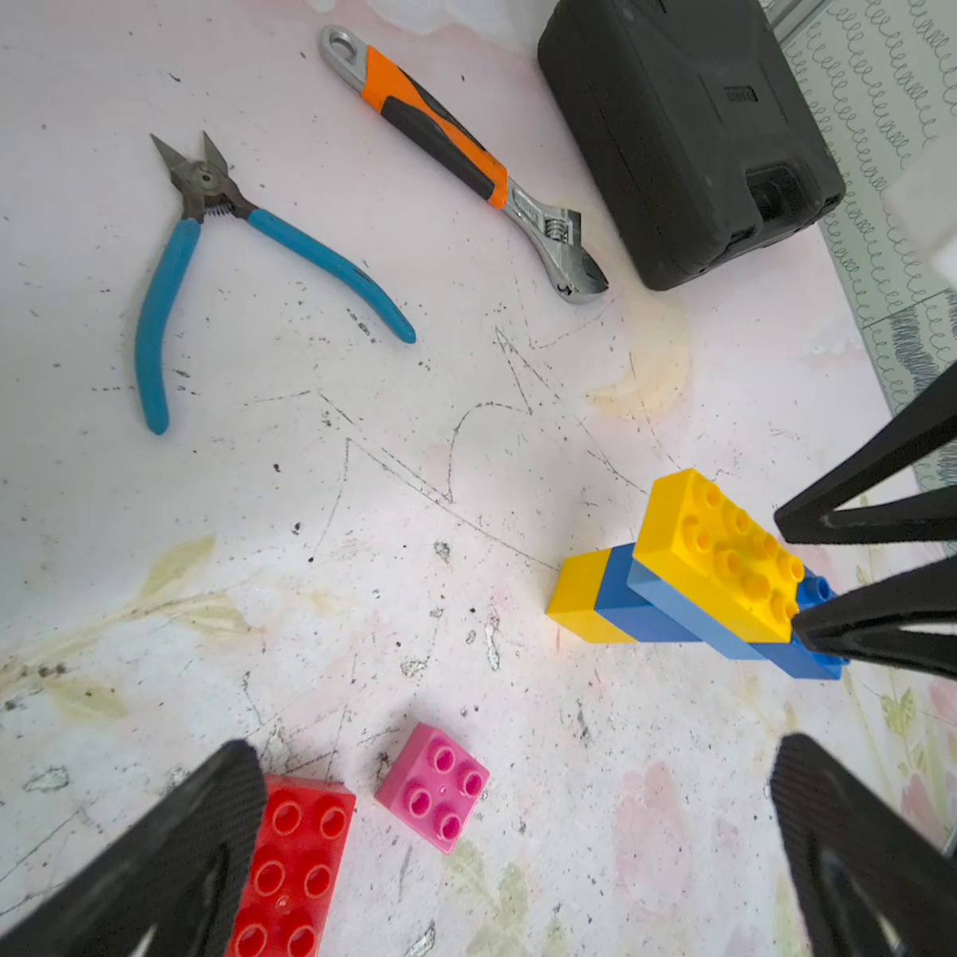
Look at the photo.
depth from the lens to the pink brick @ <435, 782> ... 212 millimetres.
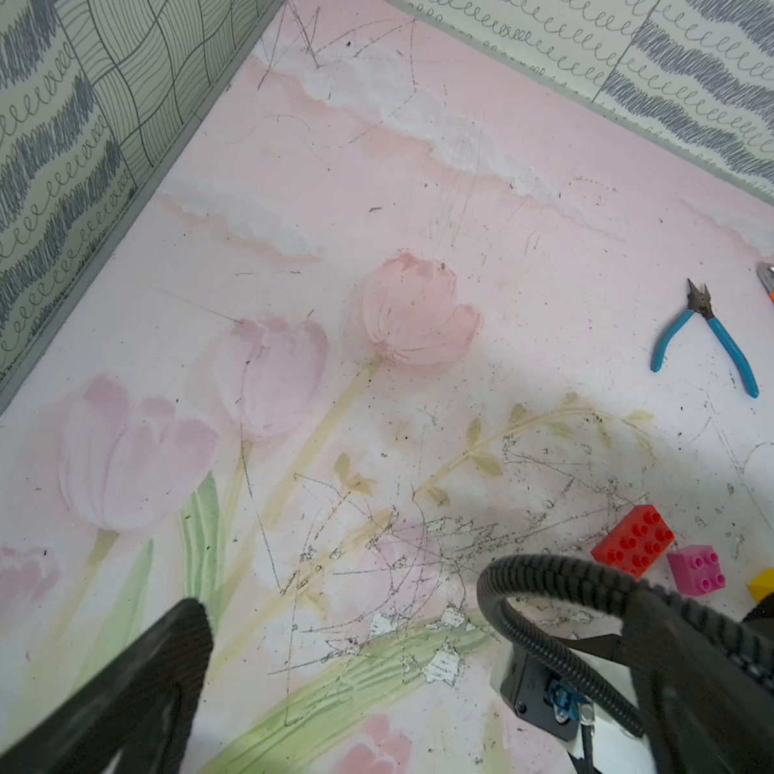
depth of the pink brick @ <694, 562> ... 356 millimetres.
